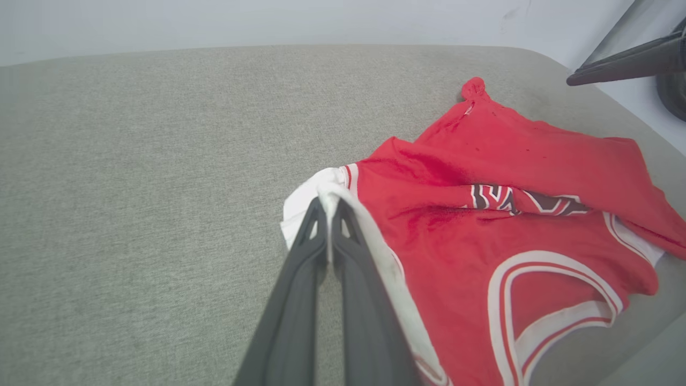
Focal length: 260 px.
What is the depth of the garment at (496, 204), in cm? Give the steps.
Physical size: about 22.9 cm
Endpoints: (443, 116), (573, 329)
Size in the image = sqrt((573 - 443)^2 + (329 - 116)^2) = 250 px
Distance from the camera = focal length * physical size / size in the image = 260 * 22.9 / 250 = 23.8 cm
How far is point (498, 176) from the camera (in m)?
0.230
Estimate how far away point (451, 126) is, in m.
0.298
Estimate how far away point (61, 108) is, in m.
0.256
